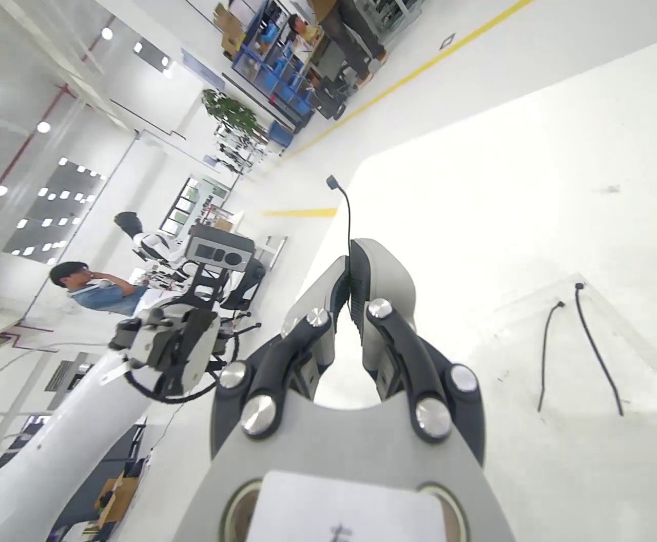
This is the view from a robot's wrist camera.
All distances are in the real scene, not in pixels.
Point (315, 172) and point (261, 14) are 8.1 ft apart.
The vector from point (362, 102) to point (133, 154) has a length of 18.0 ft.
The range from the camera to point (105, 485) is 8.3 ft.
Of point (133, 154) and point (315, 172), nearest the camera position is point (315, 172).
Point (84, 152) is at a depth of 16.0 ft.
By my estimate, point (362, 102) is 9.8 ft from the camera.
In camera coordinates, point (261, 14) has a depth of 10.8 ft.
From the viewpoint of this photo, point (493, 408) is 0.7 ft away.
